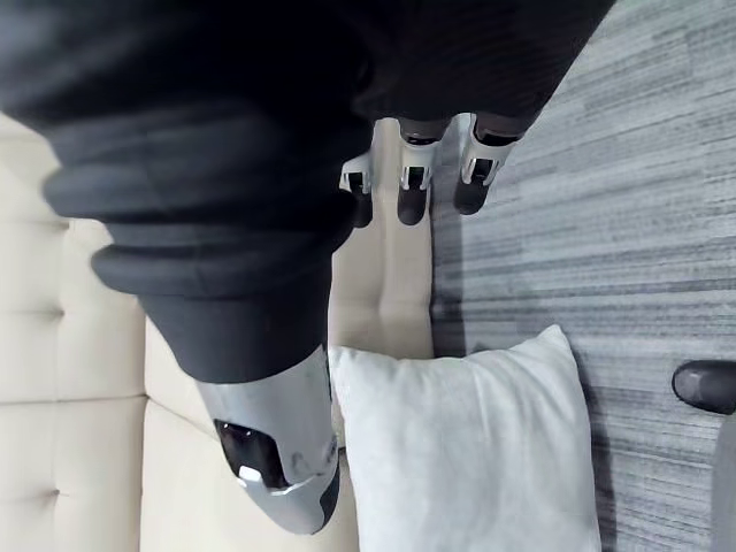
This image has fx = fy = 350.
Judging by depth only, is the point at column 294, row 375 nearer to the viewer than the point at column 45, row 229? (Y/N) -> Y
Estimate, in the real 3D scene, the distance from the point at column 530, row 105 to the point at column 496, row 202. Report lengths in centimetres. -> 65.8 cm
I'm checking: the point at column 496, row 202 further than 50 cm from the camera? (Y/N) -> Y
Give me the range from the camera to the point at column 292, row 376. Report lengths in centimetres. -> 6.5 cm
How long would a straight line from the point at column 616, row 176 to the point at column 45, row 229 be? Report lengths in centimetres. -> 120.1 cm
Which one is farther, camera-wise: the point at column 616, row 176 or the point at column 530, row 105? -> The point at column 616, row 176
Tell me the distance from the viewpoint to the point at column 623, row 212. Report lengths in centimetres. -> 54.6 cm
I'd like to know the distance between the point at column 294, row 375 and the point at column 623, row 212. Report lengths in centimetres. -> 65.9 cm
